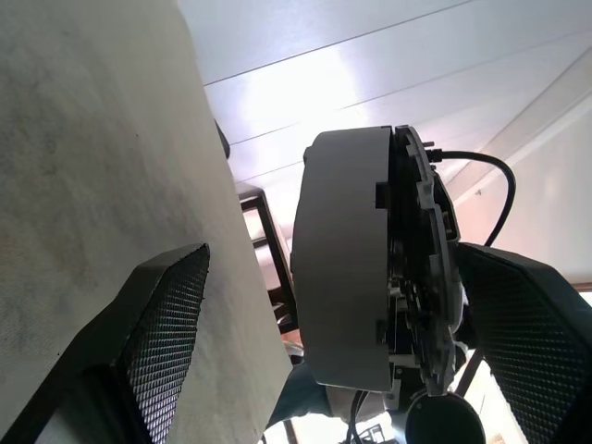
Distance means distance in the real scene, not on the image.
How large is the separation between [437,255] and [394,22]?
0.977 m

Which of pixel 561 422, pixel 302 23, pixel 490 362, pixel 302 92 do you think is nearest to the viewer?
pixel 561 422

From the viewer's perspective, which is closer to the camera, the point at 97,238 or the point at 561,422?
the point at 561,422

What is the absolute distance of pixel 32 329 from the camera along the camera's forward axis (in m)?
0.117

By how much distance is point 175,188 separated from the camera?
31.9 centimetres

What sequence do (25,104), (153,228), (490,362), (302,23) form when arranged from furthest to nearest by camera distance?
(302,23), (153,228), (25,104), (490,362)

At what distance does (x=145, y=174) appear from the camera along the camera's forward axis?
26.1 cm

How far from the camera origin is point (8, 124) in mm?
135

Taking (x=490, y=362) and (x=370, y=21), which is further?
(x=370, y=21)

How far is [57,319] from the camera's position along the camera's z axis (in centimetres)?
12.9

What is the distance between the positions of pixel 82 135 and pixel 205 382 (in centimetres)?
17.2

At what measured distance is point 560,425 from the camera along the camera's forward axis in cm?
6.4

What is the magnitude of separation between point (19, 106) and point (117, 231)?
73 millimetres

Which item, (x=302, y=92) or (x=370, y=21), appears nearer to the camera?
(x=370, y=21)

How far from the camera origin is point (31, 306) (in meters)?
0.120

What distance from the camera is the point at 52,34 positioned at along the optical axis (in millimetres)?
186

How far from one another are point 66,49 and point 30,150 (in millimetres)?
87

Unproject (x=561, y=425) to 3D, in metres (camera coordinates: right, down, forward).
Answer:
(0.047, 0.036, 0.064)

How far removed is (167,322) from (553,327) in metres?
0.074

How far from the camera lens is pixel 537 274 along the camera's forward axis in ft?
0.241

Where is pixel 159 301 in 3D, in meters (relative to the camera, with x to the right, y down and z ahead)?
(-0.027, 0.015, 0.071)

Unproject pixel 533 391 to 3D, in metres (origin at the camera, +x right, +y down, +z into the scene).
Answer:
(0.047, 0.033, 0.071)
